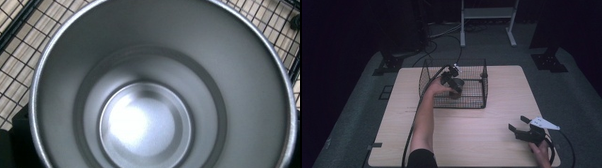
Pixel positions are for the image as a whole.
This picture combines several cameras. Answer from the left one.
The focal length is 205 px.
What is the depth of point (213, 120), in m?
0.085
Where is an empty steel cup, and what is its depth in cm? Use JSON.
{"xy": [149, 122], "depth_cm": 10.1}
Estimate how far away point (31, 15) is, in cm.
16.2
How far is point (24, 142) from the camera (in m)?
0.064
